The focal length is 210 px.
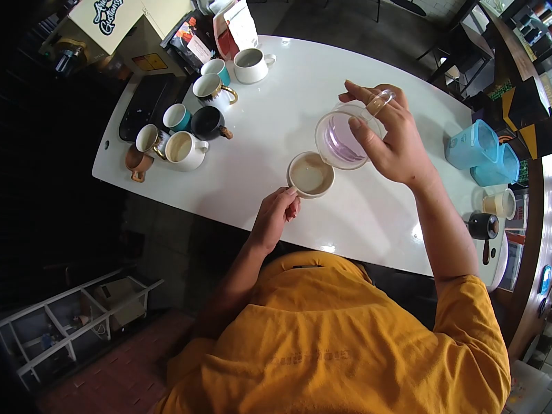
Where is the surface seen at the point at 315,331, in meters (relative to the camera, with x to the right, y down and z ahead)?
(0.042, 0.144, 0.211)

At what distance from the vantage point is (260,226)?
333 millimetres

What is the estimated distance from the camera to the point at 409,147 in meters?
0.191

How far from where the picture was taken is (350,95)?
23.0 cm

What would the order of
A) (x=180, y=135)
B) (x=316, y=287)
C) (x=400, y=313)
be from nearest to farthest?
1. (x=400, y=313)
2. (x=316, y=287)
3. (x=180, y=135)

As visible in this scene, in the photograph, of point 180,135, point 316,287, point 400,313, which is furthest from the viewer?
point 180,135

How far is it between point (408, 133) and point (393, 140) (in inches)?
0.80

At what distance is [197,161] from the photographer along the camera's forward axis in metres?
0.482

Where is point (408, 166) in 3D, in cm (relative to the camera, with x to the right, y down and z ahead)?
(14.7, -4.7, 20.1)

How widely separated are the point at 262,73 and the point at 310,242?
451 mm

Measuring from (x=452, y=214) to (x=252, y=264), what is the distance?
0.321 meters

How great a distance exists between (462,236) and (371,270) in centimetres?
137.6

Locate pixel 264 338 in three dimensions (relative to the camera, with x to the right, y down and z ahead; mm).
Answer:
(-16, 149, 208)

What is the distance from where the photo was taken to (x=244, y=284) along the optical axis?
0.348 meters

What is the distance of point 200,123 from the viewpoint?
479 millimetres

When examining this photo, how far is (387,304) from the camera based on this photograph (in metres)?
0.238

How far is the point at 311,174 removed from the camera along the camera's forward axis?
38.8cm

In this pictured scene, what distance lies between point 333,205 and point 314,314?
282 mm

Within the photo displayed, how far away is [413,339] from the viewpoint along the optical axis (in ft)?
0.535

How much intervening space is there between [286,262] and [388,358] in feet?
0.993

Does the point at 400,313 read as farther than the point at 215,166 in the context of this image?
No

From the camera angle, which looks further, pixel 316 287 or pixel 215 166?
pixel 215 166
